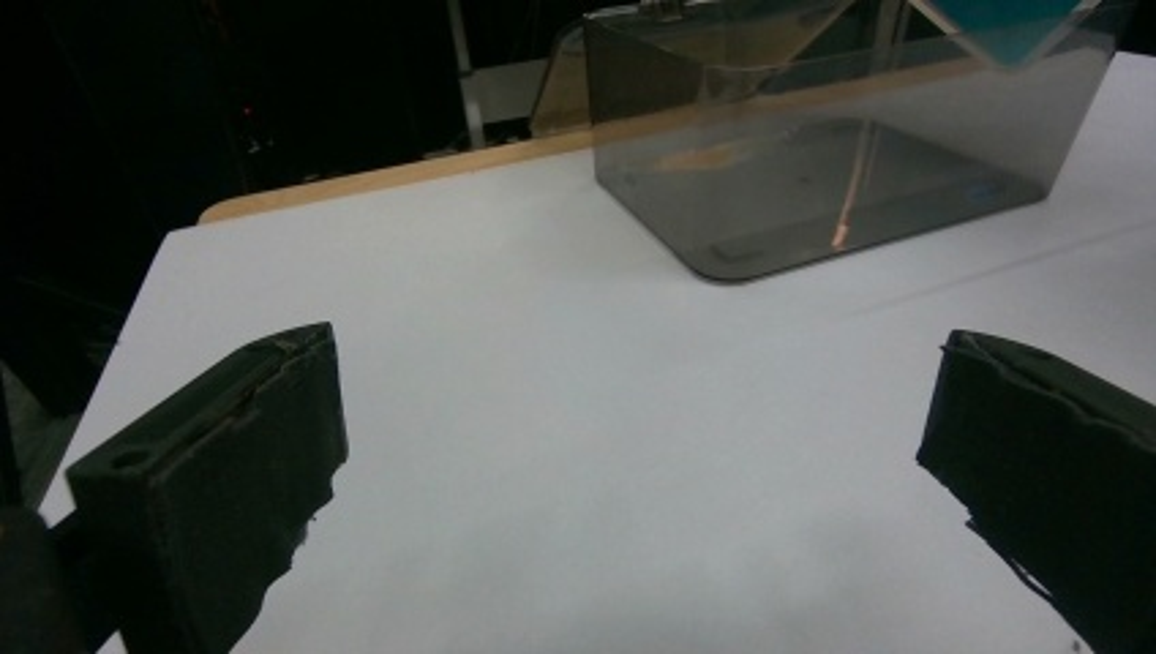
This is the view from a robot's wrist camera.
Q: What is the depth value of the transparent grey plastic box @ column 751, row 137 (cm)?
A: 23.8
